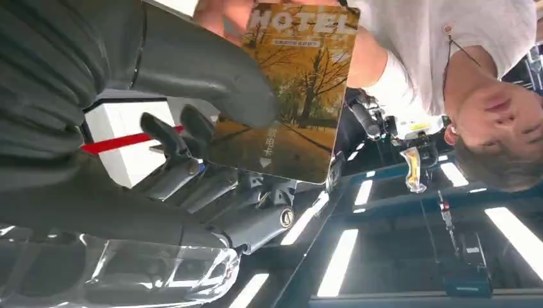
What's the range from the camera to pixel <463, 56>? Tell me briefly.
About 2.2ft.
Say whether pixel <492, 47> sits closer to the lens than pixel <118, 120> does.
yes
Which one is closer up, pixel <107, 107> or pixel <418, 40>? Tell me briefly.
The closer one is pixel <418, 40>.
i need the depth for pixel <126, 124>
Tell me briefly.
6.6ft from the camera.
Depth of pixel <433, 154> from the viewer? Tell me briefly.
5.2ft.
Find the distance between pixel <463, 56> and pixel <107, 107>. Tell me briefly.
Just about 6.7ft.
